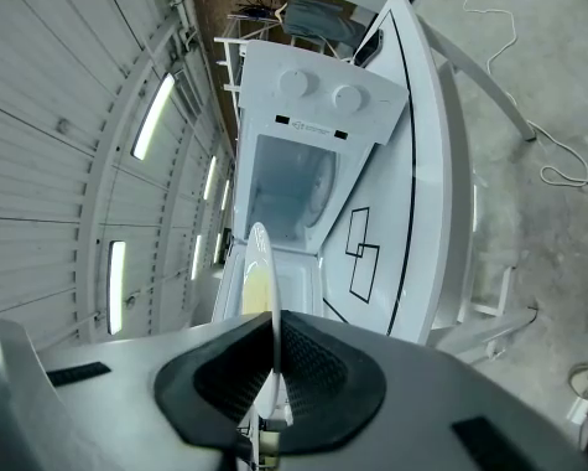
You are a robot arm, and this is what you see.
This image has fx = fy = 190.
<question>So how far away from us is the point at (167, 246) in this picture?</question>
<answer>It's 329.8 centimeters away.</answer>
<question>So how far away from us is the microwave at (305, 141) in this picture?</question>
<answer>It's 30.1 centimeters away.</answer>
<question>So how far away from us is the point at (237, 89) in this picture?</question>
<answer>It's 250.7 centimeters away.</answer>
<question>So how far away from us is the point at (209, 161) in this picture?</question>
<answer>It's 402.1 centimeters away.</answer>
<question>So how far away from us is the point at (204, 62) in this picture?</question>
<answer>It's 238.2 centimeters away.</answer>
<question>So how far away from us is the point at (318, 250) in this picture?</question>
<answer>It's 52.6 centimeters away.</answer>
